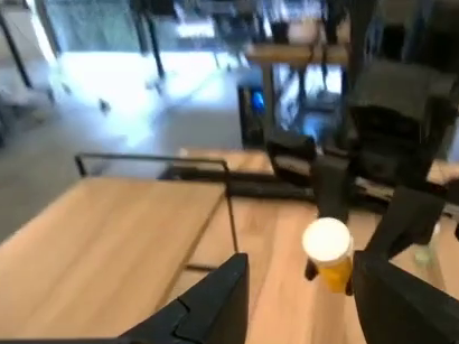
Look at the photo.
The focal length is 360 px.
required jaw opening for the white cap at (326, 234) ... 2.6 cm
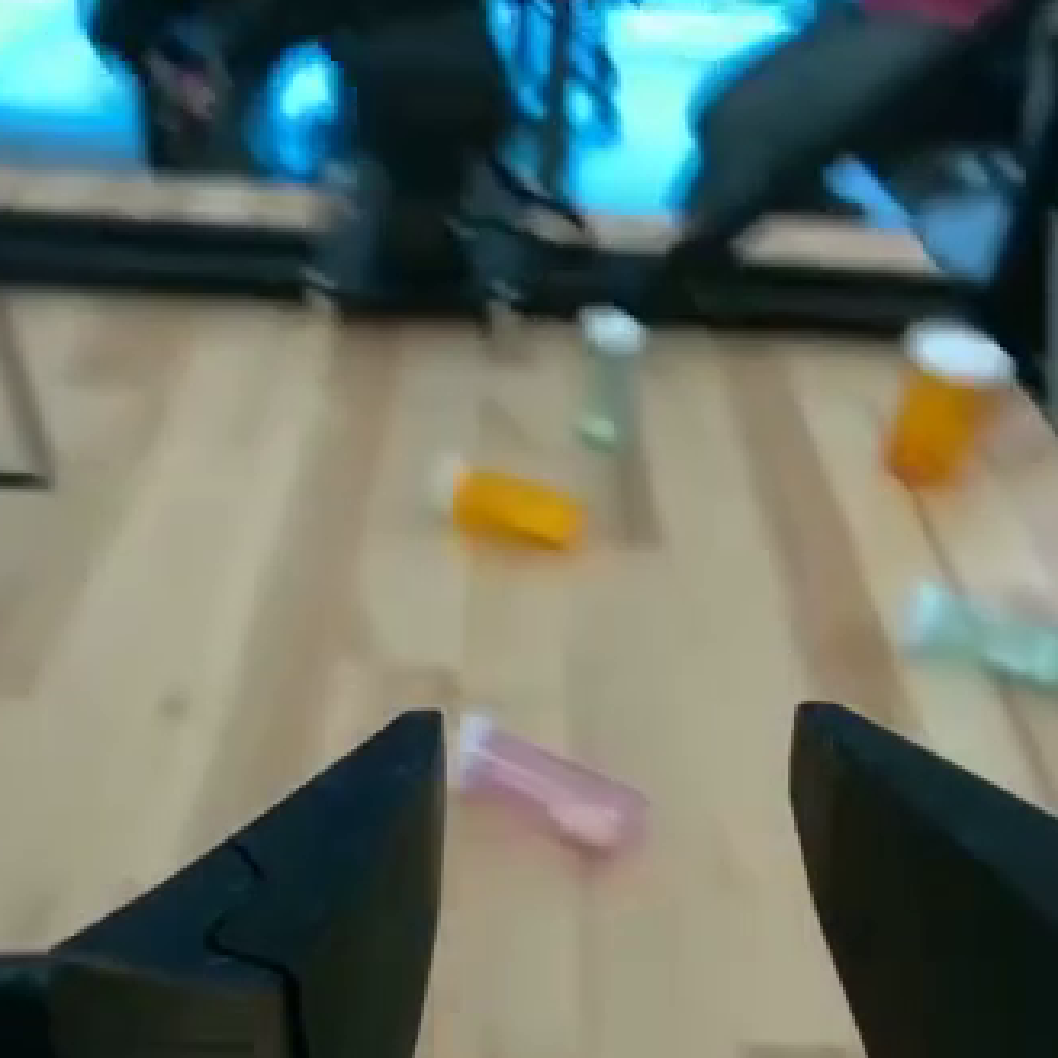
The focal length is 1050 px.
required jaw opening for the orange bottle at (956, 381) ... 4.2 cm
